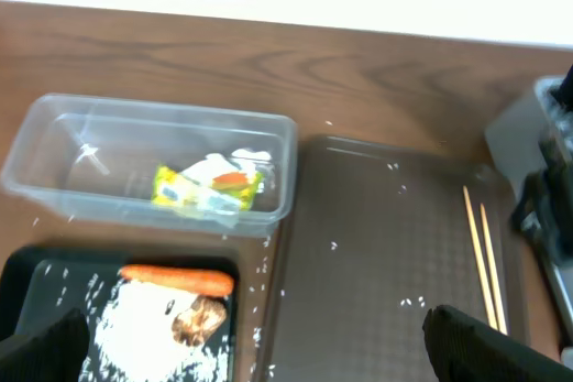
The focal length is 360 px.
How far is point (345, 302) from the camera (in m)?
0.429
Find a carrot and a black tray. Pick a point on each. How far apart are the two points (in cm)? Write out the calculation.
Carrot: at (208, 282), depth ~ 41.1 cm
Black tray: at (28, 307), depth ~ 41.9 cm
Gap in the image plane ~ 21.8 cm
Depth gap = 41.9 - 41.1 = 0.8 cm
Distance = sqrt(gap in the image plane**2 + depth gap**2) = sqrt(21.8**2 + 0.8**2) = 21.8 cm
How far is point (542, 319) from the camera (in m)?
0.426
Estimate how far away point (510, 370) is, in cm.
6.6
